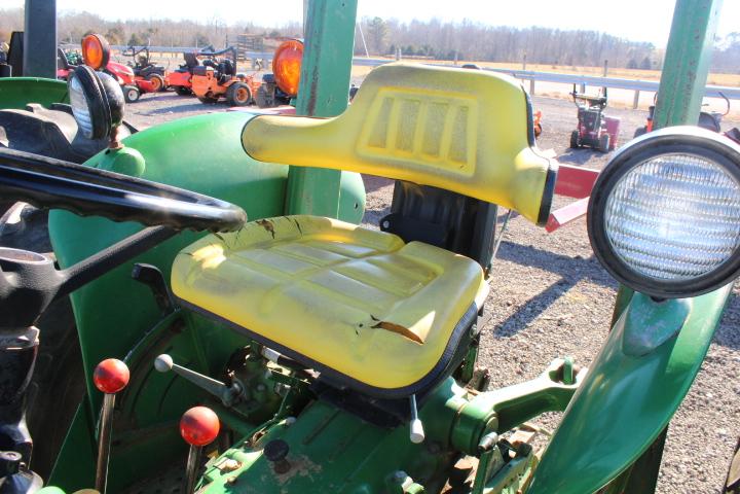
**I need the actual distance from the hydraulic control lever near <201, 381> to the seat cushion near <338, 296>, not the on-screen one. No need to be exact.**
Somewhere around 0.3 metres.

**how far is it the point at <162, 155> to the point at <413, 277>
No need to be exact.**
roughly 0.5 metres

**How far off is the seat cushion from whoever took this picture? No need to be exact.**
It's 1.6 metres away.

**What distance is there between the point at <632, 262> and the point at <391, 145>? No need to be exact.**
It comes to 0.5 metres.

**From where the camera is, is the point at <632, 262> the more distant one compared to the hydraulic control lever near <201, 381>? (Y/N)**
N

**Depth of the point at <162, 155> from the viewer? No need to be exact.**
It's roughly 1.9 metres from the lens.

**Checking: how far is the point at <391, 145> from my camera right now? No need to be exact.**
Its depth is about 1.8 metres.

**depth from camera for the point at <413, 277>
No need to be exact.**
1.7 metres from the camera.

